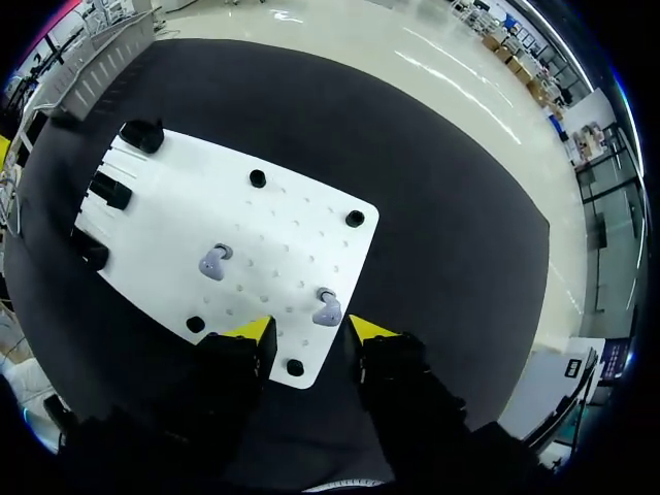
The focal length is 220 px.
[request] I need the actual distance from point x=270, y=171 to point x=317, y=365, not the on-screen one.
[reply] About 15.8 cm
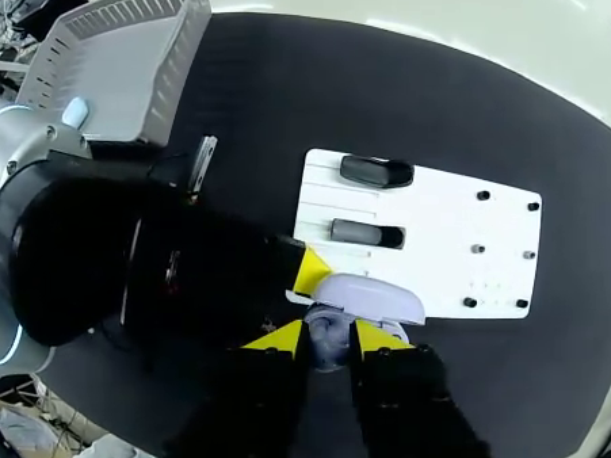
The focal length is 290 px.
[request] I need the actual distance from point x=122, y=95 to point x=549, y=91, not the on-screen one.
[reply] About 62.8 cm
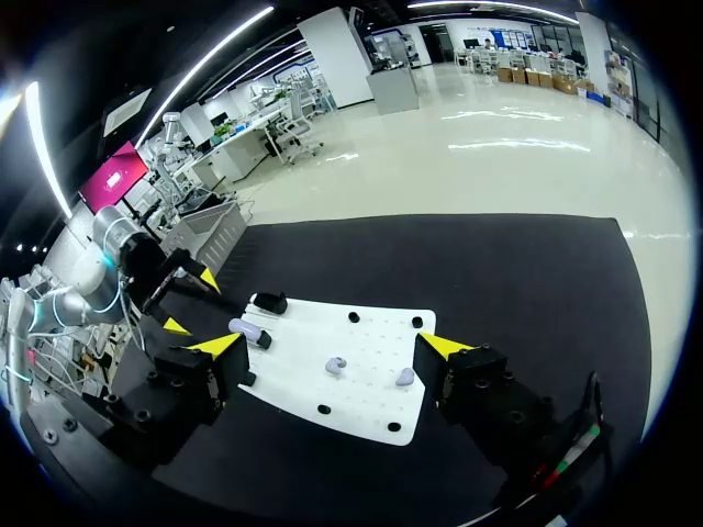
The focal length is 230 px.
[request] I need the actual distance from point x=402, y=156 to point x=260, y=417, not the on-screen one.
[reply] About 237.1 cm
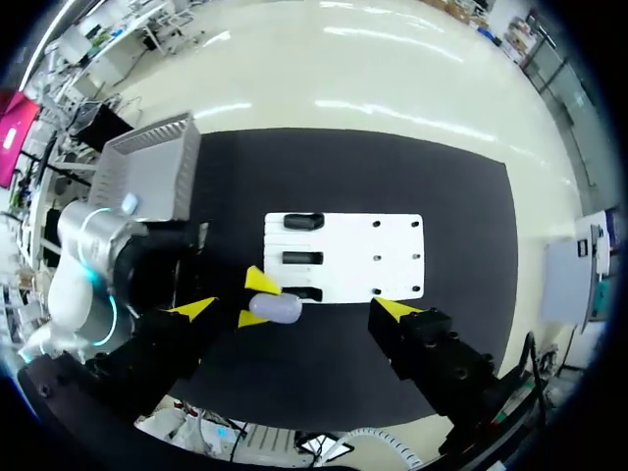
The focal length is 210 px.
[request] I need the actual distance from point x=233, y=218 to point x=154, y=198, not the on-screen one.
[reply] About 23.0 cm
